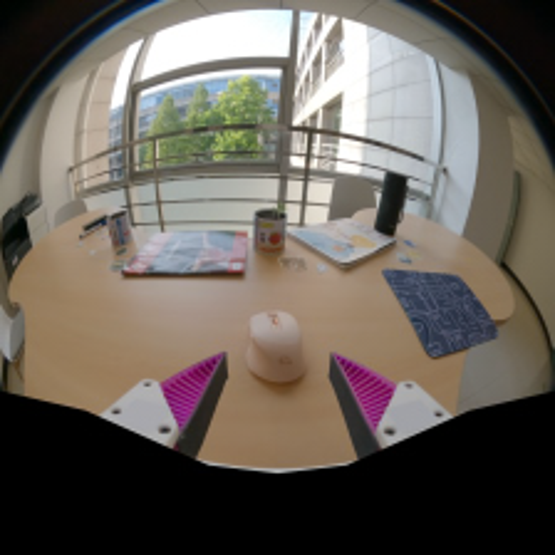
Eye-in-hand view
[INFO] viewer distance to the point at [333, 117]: 166 centimeters
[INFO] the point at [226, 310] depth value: 33 centimeters
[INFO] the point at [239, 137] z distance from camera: 146 centimeters
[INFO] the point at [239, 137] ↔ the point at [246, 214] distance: 68 centimeters
